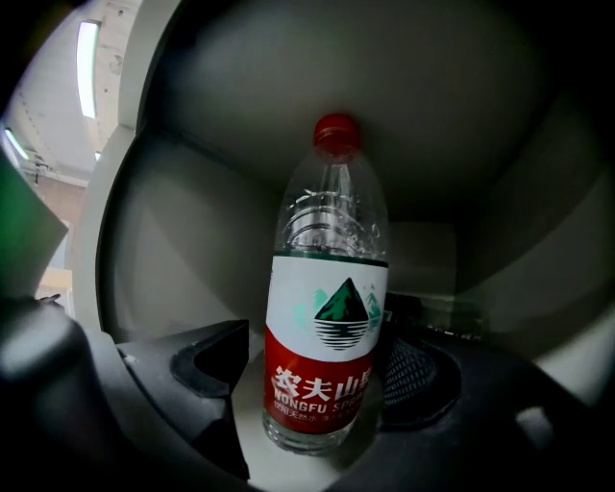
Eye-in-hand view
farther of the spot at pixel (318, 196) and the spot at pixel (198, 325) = spot at pixel (198, 325)
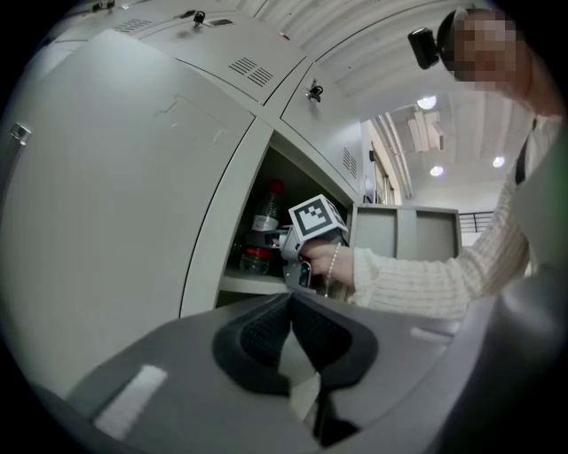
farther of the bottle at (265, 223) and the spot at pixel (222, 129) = bottle at (265, 223)
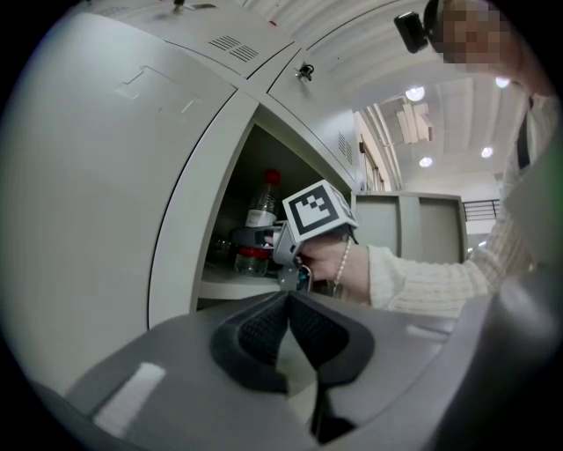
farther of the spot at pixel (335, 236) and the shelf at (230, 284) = spot at pixel (335, 236)
